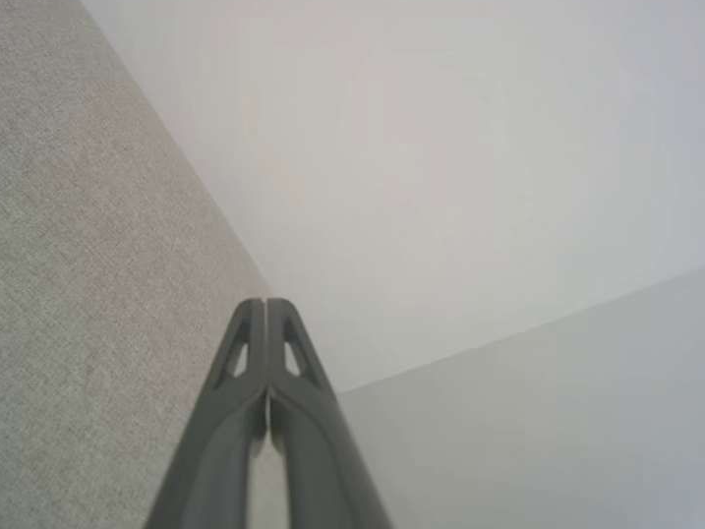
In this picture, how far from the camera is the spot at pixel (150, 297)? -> 0.271 m
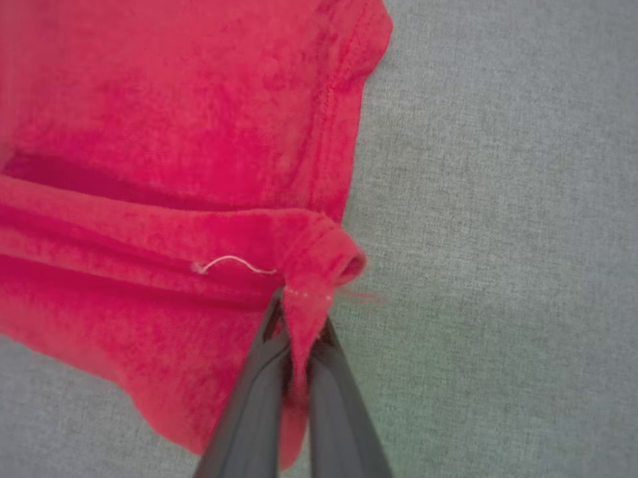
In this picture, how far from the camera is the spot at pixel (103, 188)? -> 0.143 m
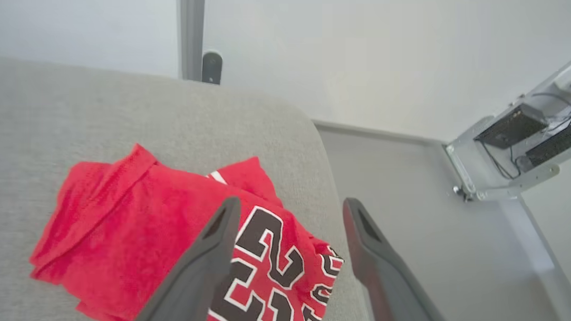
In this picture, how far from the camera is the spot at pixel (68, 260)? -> 0.200 m
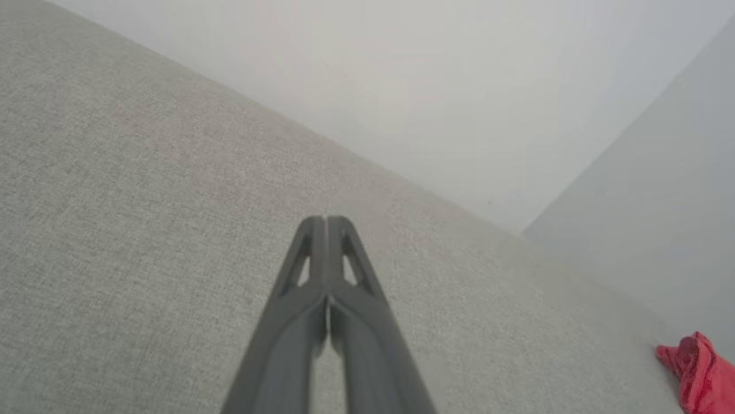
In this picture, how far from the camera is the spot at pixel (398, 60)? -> 0.641 m
